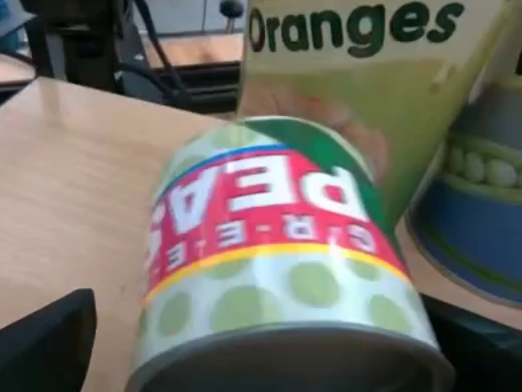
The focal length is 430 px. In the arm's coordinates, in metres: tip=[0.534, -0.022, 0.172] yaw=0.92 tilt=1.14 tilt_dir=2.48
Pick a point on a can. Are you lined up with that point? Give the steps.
Can: at (290, 362)
Going straight down, the gripper lands at: (251, 304)
Offset right in the picture ≈ 0.007 m
Offset up in the picture ≈ -0.019 m
Picture right, in the arm's axes = (cos(yaw), sin(yaw)) = (cos(0.92), sin(0.92)) = (0.606, 0.796)
Picture up, in the arm's axes = (-sin(yaw), cos(yaw)) = (-0.796, 0.606)
Move = offset right × picture right + offset up × picture up = 0.007 × (0.606, 0.796) + (-0.019) × (-0.796, 0.606) = (0.019, -0.006) m
New position = tip + move = (0.534, -0.022) + (0.019, -0.006) = (0.553, -0.028) m
Distance to move = √(0.019² + (-0.006)²) = 0.01992 m
Lined up (within 0.02 m)? 0.01992 < 0.02, so yes
